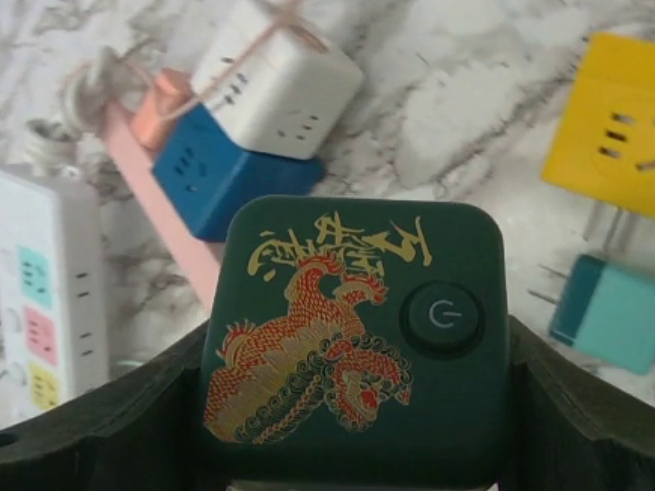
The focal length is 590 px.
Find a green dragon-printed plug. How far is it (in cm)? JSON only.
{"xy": [356, 372], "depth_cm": 10.2}
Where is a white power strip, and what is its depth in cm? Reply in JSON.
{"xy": [44, 217], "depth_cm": 34.6}
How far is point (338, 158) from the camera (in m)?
0.342
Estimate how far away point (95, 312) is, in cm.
38.0
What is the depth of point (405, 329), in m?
0.106
